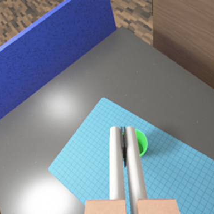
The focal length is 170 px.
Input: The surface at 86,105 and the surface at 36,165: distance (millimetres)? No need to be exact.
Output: 257 millimeters
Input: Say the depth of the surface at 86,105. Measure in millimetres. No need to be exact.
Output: 616 millimeters
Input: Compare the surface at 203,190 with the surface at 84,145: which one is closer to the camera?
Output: the surface at 203,190
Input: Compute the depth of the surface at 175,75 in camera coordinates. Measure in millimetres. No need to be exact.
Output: 577 millimeters
